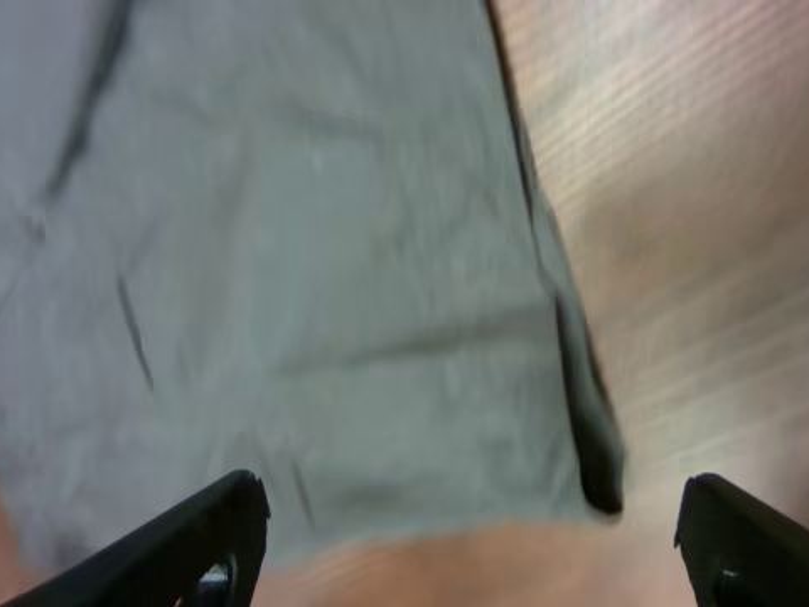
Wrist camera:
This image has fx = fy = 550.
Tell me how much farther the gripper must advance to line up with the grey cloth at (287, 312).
Looks like 19.1 centimeters.
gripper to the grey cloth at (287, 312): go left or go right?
I'm going with left.
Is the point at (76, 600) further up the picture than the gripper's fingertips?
No.
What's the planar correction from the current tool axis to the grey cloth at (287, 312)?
The gripper should go 10.0 centimeters left and 5.6 centimeters down.
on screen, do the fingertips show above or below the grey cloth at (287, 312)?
In the frame, the fingertips are below the grey cloth at (287, 312).
